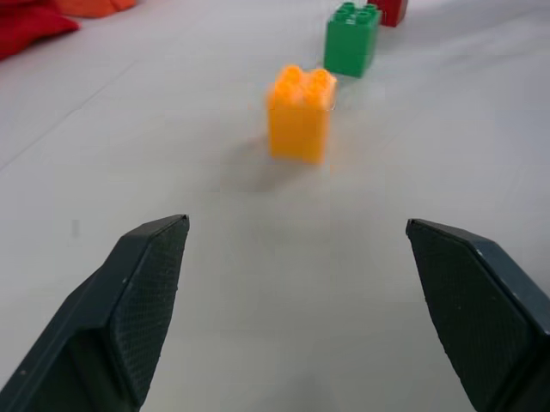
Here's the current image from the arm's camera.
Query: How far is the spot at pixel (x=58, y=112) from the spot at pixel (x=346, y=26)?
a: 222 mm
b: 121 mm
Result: a: 222 mm
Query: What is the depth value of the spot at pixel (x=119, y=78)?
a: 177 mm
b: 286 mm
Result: b: 286 mm
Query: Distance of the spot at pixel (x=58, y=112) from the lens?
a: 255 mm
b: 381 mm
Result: a: 255 mm
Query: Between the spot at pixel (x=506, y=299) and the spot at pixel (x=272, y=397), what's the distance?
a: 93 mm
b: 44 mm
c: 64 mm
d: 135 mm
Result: c: 64 mm
